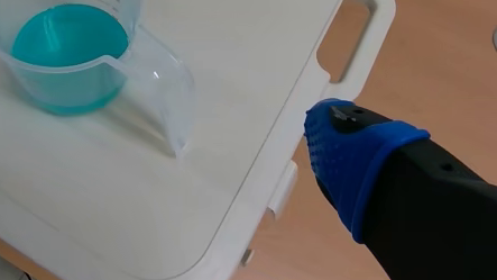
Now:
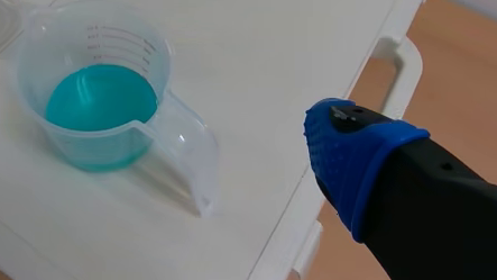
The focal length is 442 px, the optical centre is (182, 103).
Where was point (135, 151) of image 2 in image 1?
[106, 92]
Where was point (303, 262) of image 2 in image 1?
[278, 200]
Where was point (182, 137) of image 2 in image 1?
[156, 74]
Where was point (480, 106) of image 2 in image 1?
[448, 51]
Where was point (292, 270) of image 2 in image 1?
[267, 208]
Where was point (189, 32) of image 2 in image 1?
out of view
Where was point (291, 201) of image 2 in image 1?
[266, 141]
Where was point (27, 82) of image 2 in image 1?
out of view
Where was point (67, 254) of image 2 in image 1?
[40, 199]
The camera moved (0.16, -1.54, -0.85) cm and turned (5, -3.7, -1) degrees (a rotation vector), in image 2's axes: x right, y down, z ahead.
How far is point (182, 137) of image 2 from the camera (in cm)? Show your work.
In image 1: (156, 74)
Lens distortion: small
Corrected for the turn = (156, 74) rotated by (-5, 3.7, 1) degrees = (185, 112)
Shift in y = 112 - 137 = -25 px
Pixels from centre = 112 - 103 = 9 px
Depth = (focal length × move down - pixels from centre × move ahead) / shift = (442 × (-1.54) - 9 × (-0.85)) / (-25) = (-680.68 - (-7.65)) / (-25) = -673.03 / (-25) = 26.9 cm
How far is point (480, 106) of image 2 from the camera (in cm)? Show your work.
In image 1: (448, 51)
Lens distortion: too large to triangulate
Depth ≈ 53.9 cm
